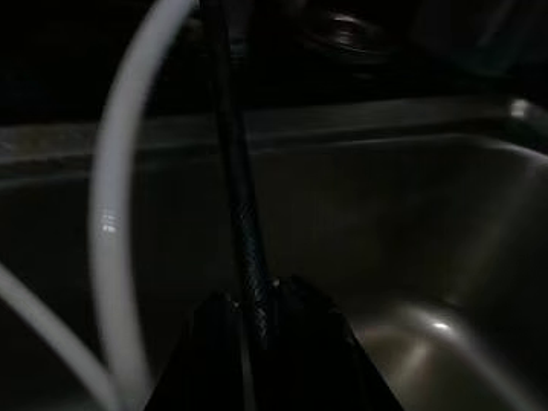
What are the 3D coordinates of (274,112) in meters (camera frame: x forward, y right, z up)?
(0.399, 0.000, 0.059)

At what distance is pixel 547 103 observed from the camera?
20.84 inches

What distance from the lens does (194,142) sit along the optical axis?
1.181 ft

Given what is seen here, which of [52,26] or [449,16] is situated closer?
[52,26]

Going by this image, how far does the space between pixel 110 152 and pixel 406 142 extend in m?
0.315

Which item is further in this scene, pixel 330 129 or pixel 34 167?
pixel 330 129

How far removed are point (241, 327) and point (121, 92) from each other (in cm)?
11.3

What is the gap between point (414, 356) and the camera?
21.27 inches

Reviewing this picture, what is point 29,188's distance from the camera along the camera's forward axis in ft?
0.997

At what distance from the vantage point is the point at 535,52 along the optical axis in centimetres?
53.4

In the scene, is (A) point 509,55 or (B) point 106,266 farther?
(A) point 509,55

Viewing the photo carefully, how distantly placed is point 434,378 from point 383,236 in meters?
0.131

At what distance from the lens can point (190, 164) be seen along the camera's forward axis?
35.8cm

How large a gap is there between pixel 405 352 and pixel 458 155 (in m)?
0.172

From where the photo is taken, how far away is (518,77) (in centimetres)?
54.0

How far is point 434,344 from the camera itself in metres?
0.548

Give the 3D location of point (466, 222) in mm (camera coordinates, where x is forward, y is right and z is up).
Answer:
(518, 153, -13)
